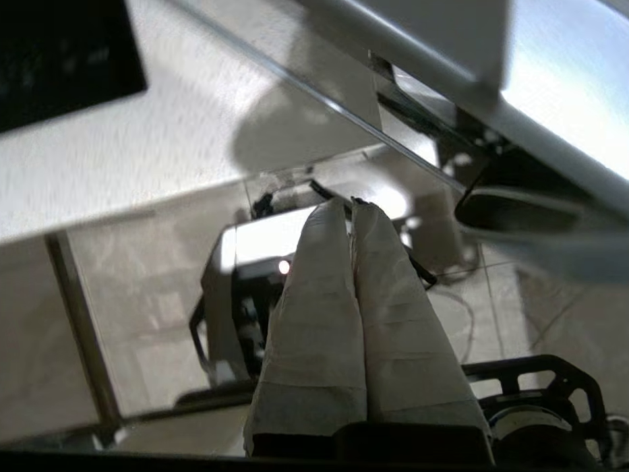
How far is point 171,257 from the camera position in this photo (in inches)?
51.46

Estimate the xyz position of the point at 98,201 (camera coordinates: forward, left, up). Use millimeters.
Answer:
(415, 210, 33)

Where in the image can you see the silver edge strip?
(579, 150)

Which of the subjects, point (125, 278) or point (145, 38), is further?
point (125, 278)

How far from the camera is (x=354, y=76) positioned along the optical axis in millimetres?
364

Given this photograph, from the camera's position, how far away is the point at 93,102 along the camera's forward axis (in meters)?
0.397

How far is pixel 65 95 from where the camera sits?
400 mm

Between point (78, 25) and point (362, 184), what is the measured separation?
84.7 centimetres

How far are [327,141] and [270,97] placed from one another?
0.063 meters

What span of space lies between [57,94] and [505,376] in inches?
19.99

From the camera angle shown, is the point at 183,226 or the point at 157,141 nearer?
the point at 157,141

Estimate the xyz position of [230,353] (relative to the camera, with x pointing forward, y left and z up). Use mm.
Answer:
(1071, 211, -293)

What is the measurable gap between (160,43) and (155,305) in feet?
3.624

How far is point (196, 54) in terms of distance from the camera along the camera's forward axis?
37.9 cm

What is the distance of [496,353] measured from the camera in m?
1.205

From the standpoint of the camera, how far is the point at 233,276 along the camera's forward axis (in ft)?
3.397

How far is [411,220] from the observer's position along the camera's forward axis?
116.3 cm

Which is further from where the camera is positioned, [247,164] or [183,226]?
[183,226]
